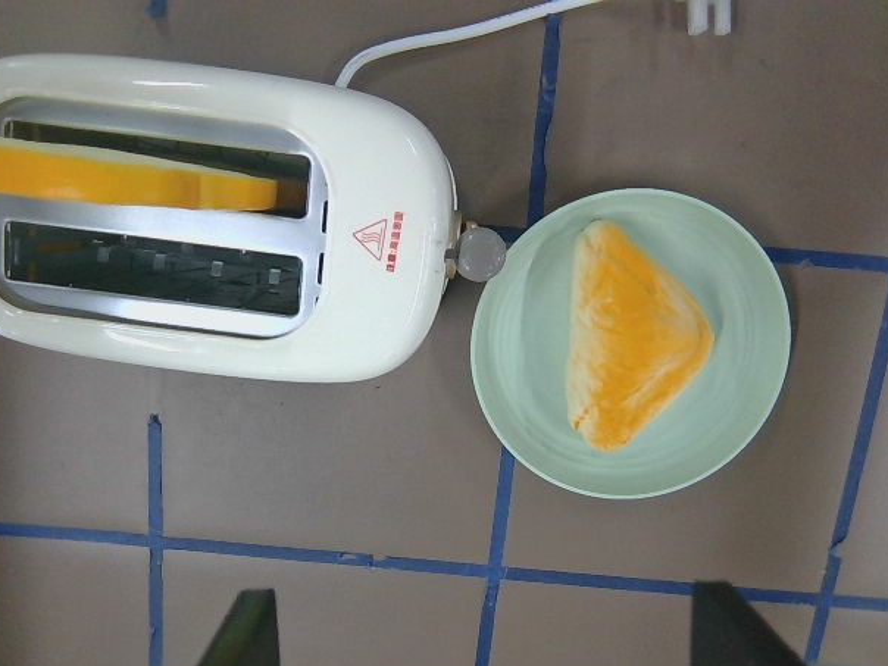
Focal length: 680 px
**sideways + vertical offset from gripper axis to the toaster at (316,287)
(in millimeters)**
Left by 60 mm / up by 71 mm.

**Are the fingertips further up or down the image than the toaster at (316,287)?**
Down.

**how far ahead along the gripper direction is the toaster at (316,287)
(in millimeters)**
Approximately 141 mm.

